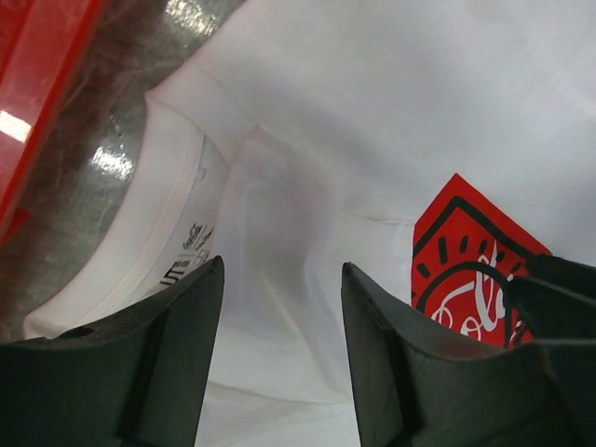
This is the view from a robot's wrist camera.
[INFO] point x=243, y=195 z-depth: 8.1 in
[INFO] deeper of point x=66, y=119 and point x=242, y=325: point x=242, y=325
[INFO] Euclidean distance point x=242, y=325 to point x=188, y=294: 5.6 in
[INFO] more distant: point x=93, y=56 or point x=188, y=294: point x=93, y=56
